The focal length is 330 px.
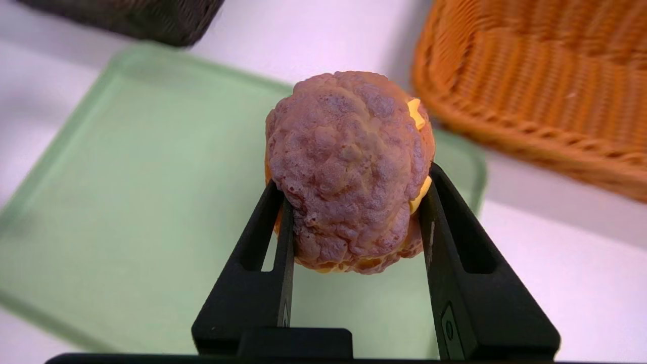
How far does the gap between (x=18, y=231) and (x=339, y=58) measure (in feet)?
1.101

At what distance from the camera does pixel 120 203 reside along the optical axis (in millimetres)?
292

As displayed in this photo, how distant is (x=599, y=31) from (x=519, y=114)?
104mm

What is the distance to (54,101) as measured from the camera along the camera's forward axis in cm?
33.7

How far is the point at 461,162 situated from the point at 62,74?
41.8cm

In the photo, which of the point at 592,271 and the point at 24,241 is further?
the point at 24,241

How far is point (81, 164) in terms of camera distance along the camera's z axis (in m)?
0.308

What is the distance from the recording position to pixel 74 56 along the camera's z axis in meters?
0.356

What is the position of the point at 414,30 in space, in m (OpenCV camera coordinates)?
(0.090, -0.158, 0.335)

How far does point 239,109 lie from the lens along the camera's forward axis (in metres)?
0.316

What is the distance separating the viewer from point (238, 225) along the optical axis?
278 mm

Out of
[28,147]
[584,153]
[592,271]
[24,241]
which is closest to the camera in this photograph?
[584,153]

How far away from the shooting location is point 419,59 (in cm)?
22.0

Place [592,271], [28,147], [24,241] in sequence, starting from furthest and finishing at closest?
[28,147] > [24,241] > [592,271]

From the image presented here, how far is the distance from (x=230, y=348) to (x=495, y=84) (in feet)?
1.017

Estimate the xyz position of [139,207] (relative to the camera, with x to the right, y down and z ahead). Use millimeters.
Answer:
(-165, 20, 290)

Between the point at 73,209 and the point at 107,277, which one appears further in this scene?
the point at 73,209

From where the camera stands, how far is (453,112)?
0.682 ft

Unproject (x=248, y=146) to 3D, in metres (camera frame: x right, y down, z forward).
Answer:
(-0.071, -0.035, 0.303)

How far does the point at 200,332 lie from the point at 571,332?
275 mm

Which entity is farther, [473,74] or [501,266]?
[473,74]

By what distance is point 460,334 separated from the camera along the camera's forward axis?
78 mm

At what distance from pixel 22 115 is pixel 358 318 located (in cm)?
38.7
